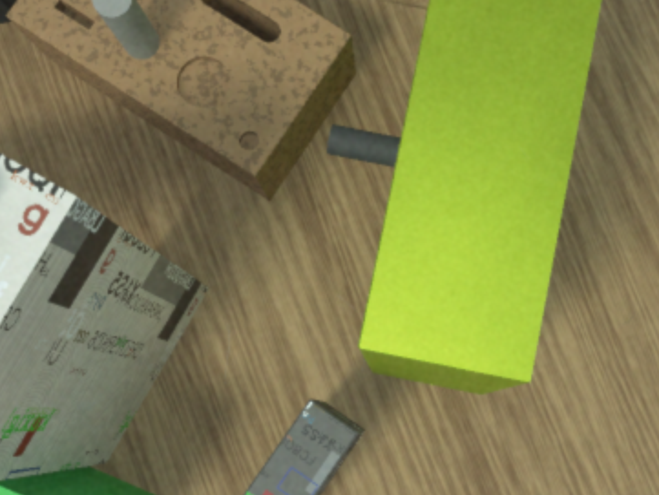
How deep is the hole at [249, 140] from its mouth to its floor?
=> 0.4 cm
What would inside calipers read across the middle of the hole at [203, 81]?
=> 2.3 cm
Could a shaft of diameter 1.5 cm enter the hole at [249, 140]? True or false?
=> false
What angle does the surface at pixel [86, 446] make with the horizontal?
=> 90°
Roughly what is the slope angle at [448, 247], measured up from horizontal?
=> 0°
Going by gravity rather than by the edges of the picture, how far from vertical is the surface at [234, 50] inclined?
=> 90°
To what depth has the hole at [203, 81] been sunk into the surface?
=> 0.4 cm
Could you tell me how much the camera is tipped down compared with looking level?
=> 79°
